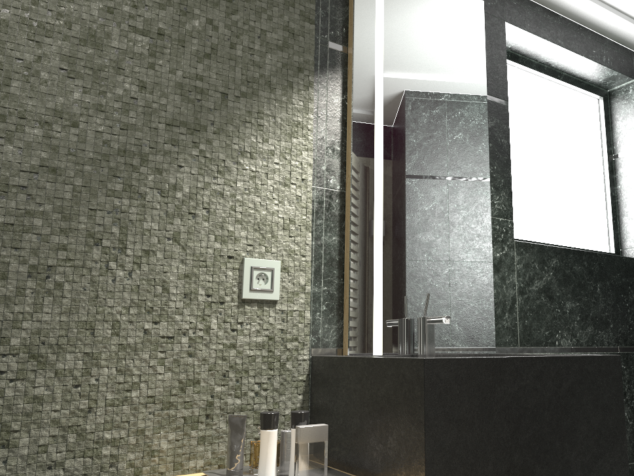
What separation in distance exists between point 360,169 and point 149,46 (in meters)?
0.78

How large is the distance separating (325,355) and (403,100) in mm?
1023

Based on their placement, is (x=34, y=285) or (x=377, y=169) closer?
(x=34, y=285)

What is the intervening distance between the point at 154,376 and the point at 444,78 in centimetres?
157

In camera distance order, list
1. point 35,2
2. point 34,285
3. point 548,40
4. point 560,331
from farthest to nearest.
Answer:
point 548,40, point 560,331, point 35,2, point 34,285

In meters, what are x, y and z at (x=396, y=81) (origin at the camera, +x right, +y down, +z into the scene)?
(0.31, -0.61, 2.21)

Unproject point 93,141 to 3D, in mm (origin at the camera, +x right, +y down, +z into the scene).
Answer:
(-618, -271, 1727)

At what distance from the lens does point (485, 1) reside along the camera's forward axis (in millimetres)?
2588

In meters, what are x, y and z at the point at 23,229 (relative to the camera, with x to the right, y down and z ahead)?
(-0.75, -0.02, 1.62)

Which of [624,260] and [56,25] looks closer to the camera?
[56,25]

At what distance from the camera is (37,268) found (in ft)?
5.31

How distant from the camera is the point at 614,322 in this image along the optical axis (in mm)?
2668

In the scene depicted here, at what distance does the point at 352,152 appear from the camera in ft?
6.76

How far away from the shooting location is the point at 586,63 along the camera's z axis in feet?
9.69

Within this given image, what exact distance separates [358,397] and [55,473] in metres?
0.78

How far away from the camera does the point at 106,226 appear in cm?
170

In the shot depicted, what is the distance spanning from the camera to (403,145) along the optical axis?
2.17 meters

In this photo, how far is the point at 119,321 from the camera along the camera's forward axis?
5.51 ft

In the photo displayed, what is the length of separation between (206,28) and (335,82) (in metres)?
0.48

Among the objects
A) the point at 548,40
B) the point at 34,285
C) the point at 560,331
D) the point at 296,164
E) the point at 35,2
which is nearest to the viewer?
the point at 34,285

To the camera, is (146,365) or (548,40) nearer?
(146,365)

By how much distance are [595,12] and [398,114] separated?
1.47 meters

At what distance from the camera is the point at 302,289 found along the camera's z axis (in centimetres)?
194
